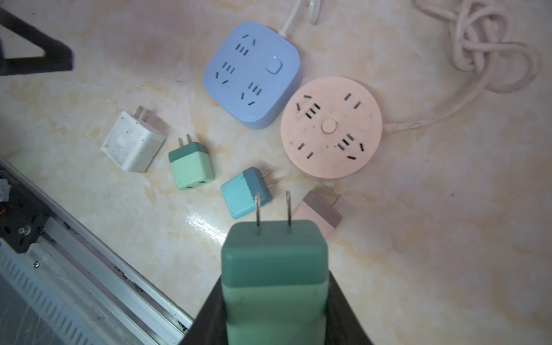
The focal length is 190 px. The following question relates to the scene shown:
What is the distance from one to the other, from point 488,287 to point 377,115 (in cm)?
18.5

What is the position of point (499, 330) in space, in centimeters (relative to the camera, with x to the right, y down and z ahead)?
(20.8, 13.6, 17.7)

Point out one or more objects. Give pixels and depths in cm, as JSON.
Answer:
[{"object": "round pink power strip", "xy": [331, 128], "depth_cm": 19.5}, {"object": "desk", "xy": [418, 239], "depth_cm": 19.7}, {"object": "two-tone green plug", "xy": [273, 269], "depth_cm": 6.9}, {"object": "table", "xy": [448, 239], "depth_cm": 19.2}]

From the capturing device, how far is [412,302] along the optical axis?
7.58 inches

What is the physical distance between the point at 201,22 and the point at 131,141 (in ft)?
0.60

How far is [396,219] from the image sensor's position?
202 mm

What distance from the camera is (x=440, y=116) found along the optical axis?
18.8 centimetres

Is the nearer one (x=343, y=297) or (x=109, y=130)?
(x=343, y=297)

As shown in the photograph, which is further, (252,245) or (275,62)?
(275,62)

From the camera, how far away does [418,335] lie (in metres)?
0.19

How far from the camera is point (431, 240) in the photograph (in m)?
0.20

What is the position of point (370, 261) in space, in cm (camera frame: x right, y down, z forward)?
(10.2, 8.7, 20.3)

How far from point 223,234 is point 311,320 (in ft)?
0.59

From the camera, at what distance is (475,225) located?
0.620ft

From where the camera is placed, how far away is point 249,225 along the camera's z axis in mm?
87

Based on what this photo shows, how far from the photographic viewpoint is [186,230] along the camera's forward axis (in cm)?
24.7

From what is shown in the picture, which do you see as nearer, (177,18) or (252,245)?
(252,245)

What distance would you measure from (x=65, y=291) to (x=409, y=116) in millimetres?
489
